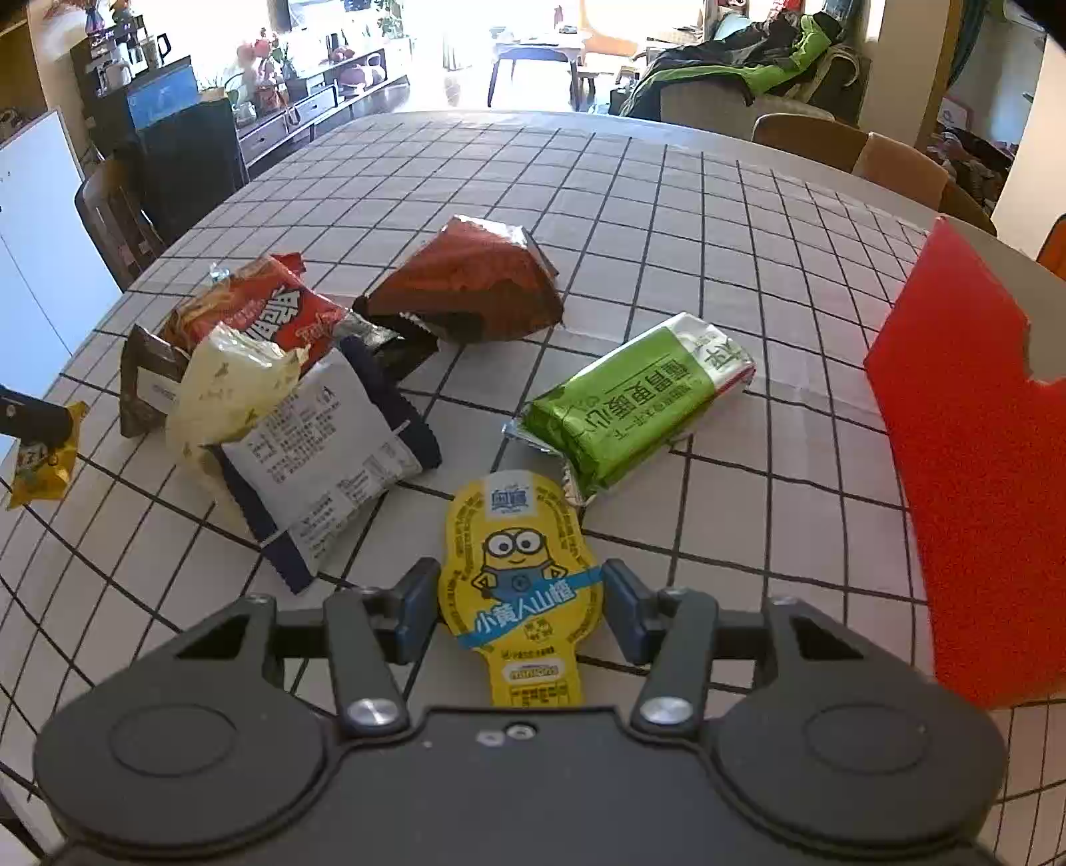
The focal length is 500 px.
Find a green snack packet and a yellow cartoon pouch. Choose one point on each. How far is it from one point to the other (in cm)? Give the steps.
Green snack packet: at (634, 401), depth ~ 19.5 cm
Yellow cartoon pouch: at (520, 590), depth ~ 13.7 cm
Difference across the image ~ 7.5 cm
Depth difference = 19.5 - 13.7 = 5.8 cm
Straight-line distance = sqrt(difference across the image**2 + depth difference**2) = sqrt(7.5**2 + 5.8**2) = 9.5 cm
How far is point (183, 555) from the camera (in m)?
0.175
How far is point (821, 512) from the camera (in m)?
0.187
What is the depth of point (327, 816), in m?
0.038
